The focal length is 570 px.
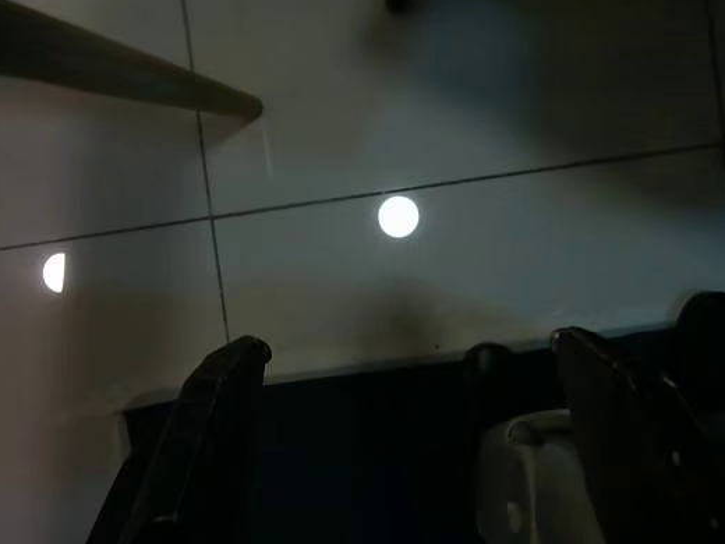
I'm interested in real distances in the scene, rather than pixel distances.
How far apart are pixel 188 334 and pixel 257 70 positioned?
32.8cm

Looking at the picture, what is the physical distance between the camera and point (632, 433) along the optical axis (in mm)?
82

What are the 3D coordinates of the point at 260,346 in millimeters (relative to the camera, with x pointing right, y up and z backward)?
(-20, -14, -109)

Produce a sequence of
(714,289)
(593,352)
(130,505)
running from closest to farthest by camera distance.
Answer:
(130,505) → (593,352) → (714,289)

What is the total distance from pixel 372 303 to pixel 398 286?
0.118ft

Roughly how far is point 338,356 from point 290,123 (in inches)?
11.23

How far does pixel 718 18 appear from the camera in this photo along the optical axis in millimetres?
667

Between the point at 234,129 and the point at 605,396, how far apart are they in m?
0.646

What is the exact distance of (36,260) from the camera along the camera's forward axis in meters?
0.699

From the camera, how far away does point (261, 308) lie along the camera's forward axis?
0.686 m

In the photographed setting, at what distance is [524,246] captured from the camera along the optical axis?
0.675 m

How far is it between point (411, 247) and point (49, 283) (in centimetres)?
45.0

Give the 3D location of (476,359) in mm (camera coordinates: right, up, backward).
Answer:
(130, -100, -654)

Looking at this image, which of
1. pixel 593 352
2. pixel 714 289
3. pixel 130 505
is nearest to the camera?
pixel 130 505

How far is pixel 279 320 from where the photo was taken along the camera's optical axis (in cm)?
68.1

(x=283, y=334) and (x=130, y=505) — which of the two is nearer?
(x=130, y=505)

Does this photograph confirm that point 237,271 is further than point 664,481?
Yes

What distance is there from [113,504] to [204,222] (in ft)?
2.100

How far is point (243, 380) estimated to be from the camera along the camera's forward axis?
0.095 m

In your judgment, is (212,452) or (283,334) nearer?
(212,452)

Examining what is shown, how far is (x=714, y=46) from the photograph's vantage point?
667 mm

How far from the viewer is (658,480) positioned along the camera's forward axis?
0.075 meters

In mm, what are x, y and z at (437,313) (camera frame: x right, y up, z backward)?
(87, -48, -667)
